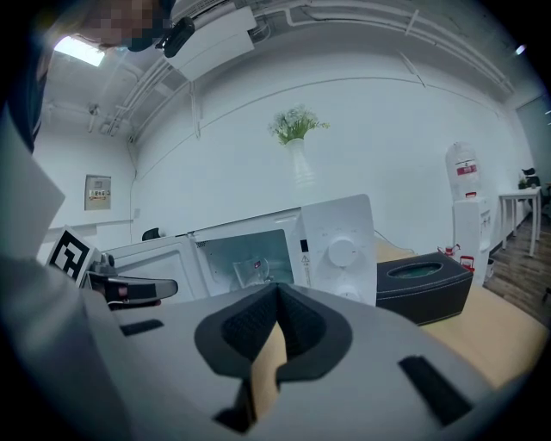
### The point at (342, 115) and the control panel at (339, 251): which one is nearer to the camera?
The control panel at (339, 251) is closest.

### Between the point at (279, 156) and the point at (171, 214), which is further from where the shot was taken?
The point at (171, 214) is further away.

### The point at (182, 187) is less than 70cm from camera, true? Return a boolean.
false

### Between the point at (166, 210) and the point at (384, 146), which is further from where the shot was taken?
The point at (166, 210) is further away.

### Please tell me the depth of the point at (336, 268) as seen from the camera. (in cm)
Maybe 17cm.

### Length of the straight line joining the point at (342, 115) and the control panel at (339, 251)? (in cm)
Approximately 120cm.

